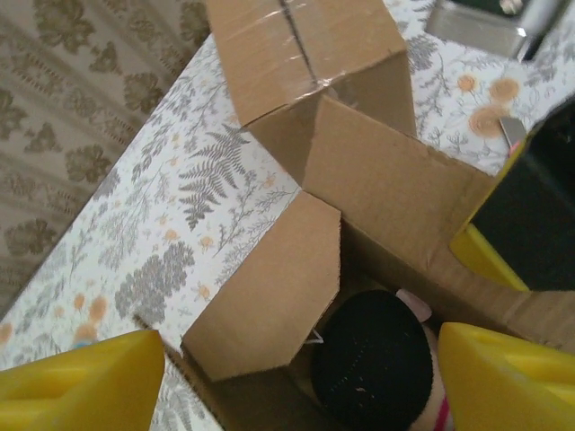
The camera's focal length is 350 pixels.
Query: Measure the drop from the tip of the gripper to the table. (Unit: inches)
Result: 10.8
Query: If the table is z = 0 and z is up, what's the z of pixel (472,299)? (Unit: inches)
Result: 6.5
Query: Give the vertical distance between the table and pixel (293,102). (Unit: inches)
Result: 6.5
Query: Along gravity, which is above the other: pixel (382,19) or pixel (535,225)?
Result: pixel (535,225)
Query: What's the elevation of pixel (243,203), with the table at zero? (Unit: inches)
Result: 0.0
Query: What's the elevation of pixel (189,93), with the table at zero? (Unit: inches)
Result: 0.0
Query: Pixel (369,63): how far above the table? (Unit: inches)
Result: 6.6
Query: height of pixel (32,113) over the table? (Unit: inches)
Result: 4.9
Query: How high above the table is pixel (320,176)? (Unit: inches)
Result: 7.0
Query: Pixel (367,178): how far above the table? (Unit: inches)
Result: 7.4
